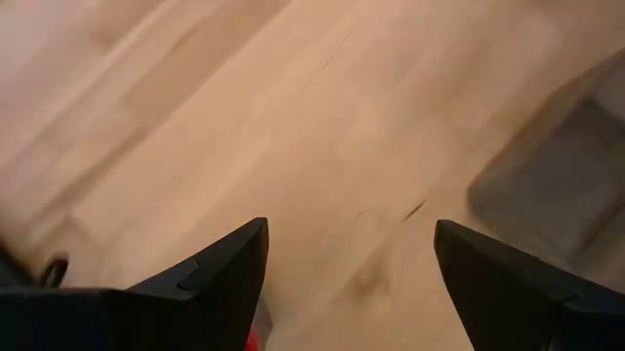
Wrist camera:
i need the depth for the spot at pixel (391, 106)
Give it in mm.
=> 322 mm.
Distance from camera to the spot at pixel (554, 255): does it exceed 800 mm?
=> No.
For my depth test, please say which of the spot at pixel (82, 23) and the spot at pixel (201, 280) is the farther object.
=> The spot at pixel (82, 23).
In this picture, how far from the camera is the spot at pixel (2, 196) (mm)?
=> 296 mm.
